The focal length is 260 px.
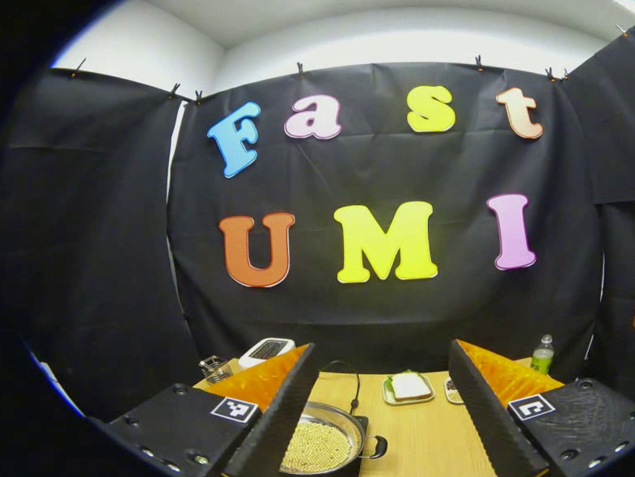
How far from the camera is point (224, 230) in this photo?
94.9 cm

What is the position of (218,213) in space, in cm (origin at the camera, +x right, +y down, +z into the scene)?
(-39.2, -10.6, 95.8)

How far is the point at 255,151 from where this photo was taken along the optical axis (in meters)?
0.929

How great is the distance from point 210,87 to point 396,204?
4.207ft

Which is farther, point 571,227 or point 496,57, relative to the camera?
point 496,57

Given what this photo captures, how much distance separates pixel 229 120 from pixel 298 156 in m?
0.408

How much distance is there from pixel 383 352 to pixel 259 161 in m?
0.905

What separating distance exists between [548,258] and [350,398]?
0.836 meters

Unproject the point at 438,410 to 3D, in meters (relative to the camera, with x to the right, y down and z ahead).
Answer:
(0.275, 0.523, 0.482)

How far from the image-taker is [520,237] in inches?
26.08

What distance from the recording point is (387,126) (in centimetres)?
81.8

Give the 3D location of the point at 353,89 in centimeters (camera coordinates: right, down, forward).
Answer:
(9.7, -65.4, 84.5)

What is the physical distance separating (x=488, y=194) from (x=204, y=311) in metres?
1.198

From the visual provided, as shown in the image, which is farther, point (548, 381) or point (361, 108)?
point (361, 108)

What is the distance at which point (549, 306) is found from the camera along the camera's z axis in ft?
1.922

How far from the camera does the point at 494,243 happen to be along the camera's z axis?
0.703 metres

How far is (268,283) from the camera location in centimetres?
91.1

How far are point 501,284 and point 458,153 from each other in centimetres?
54.8

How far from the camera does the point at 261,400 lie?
8.6 cm

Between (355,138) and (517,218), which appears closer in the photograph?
(517,218)

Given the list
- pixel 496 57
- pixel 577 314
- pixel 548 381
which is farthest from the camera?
pixel 496 57

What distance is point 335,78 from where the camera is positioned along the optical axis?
861mm

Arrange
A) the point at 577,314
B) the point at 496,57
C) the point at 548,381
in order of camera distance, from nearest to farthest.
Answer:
the point at 548,381, the point at 577,314, the point at 496,57
